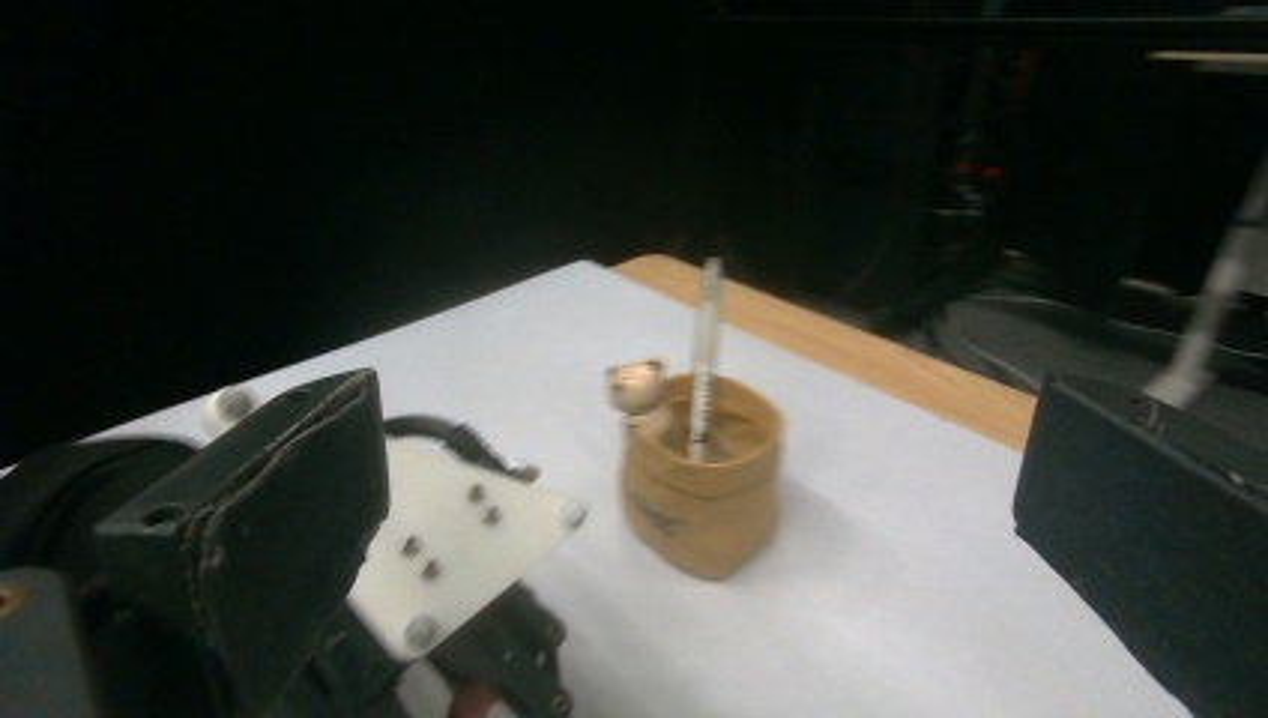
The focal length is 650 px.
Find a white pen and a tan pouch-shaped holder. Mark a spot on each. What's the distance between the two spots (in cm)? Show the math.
White pen: pixel (698, 396), depth ≈ 33.4 cm
Tan pouch-shaped holder: pixel (701, 504), depth ≈ 29.8 cm
Offset in the image plane ≈ 4.7 cm
Depth offset = 33.4 - 29.8 = 3.6 cm
Straight-line distance = √(offset in the image plane² + depth offset²) = √(4.7² + 3.6²) = 5.9 cm
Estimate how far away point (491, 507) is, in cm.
17.1
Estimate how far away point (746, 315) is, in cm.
60.3
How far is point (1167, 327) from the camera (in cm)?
166.3
